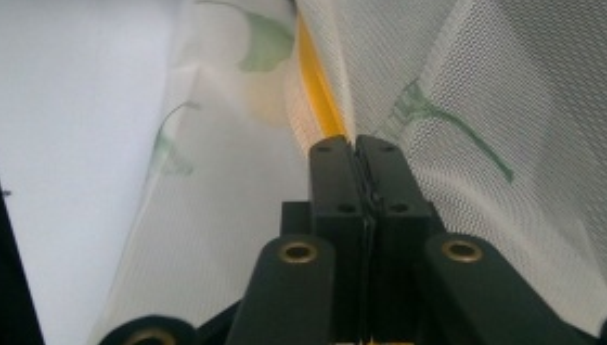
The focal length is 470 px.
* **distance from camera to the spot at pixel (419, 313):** 0.08m.
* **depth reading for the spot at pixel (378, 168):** 0.09m.
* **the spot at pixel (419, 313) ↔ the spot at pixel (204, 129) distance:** 0.17m.
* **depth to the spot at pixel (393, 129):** 0.16m.
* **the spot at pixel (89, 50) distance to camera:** 0.25m.
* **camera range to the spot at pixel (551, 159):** 0.16m.
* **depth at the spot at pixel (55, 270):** 0.19m.
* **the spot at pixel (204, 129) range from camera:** 0.22m.
